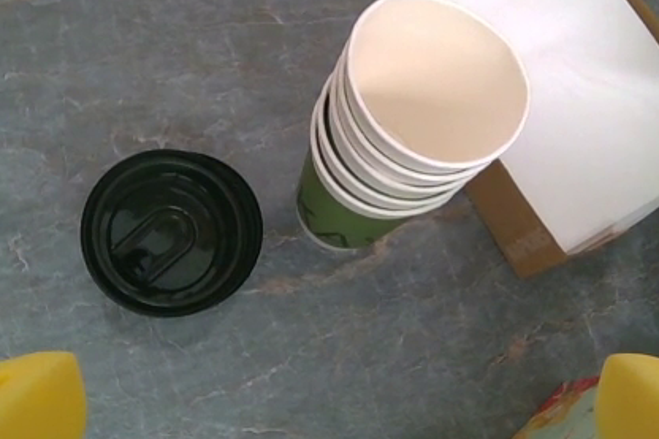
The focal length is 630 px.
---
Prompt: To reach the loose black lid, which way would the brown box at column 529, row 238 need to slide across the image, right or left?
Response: left

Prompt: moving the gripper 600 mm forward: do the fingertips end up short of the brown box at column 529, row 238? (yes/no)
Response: no

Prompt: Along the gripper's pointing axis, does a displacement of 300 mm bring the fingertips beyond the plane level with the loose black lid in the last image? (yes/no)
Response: yes

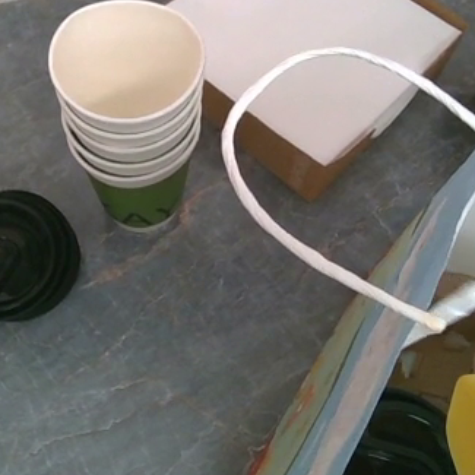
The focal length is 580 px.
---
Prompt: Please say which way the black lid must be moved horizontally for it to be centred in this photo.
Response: right

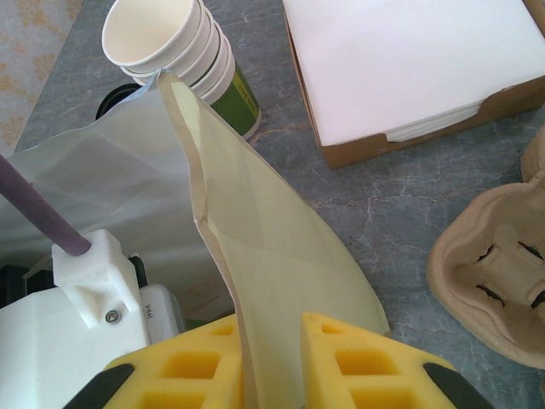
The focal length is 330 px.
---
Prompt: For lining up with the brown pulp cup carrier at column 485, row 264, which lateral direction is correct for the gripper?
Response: right

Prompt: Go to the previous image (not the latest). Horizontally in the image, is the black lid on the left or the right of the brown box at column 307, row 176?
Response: left

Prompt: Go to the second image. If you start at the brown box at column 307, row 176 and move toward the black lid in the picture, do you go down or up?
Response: down

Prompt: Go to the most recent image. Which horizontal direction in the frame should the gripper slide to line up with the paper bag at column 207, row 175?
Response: left

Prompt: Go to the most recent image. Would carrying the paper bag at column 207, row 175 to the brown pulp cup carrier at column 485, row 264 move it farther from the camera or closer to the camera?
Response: farther

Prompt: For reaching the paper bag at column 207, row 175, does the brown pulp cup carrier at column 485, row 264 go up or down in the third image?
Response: up

